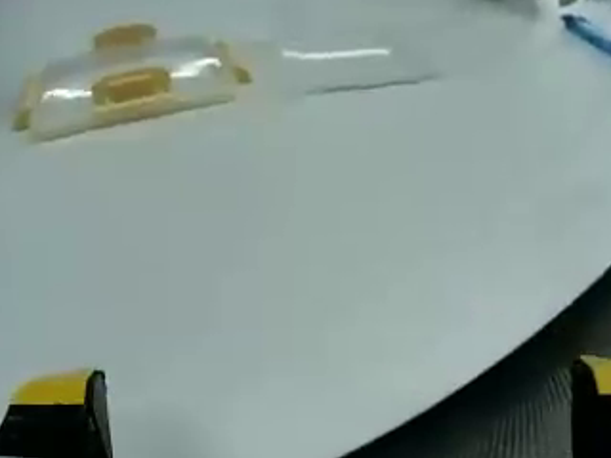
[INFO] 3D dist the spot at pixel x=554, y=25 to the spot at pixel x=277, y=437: 0.893 meters
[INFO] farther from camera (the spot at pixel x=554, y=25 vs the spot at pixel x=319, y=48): the spot at pixel x=554, y=25
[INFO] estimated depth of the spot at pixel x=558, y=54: 0.523 meters
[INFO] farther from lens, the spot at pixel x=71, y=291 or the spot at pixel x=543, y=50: the spot at pixel x=543, y=50
